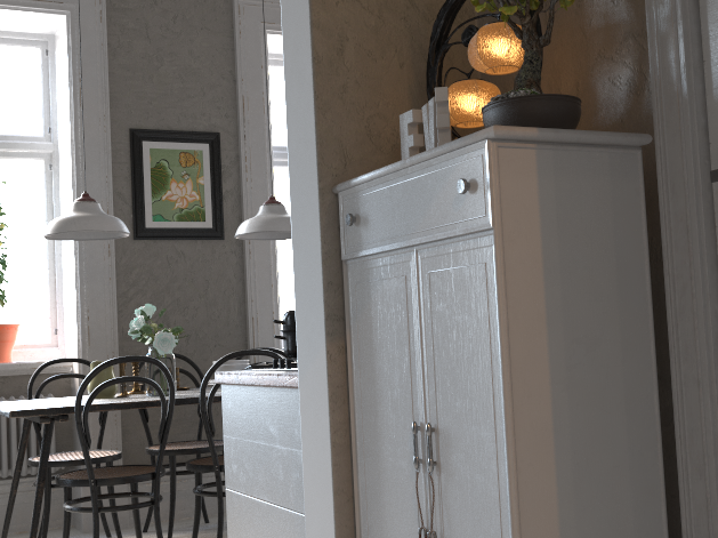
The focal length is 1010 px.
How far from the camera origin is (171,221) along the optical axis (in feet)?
18.5

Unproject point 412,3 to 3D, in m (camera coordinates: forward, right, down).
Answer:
(2.48, 0.13, -0.65)

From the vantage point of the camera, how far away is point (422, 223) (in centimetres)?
198

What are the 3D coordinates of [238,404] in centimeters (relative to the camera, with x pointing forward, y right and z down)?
(300, -36, 40)

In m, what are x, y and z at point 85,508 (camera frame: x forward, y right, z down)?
(3.91, -1.06, 0.93)

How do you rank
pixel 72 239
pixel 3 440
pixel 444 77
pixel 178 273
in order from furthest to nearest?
pixel 178 273 → pixel 3 440 → pixel 72 239 → pixel 444 77

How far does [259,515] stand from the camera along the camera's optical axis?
2.85 metres

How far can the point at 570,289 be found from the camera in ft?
5.95

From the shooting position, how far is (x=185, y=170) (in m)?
5.70

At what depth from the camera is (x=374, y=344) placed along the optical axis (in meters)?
2.18

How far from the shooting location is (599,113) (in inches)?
84.4

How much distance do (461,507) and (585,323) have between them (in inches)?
16.2

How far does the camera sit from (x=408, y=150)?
2.24 meters

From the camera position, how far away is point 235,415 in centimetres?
302

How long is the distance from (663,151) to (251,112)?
13.8 feet

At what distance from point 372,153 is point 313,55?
27 centimetres

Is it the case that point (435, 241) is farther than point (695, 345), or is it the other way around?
point (435, 241)

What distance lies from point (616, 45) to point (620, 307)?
583mm

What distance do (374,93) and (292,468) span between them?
0.99 m

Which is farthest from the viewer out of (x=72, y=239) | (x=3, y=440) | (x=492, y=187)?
(x=3, y=440)

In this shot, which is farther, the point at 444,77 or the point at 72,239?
the point at 72,239

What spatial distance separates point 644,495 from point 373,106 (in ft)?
3.57

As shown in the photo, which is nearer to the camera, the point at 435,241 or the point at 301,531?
the point at 435,241
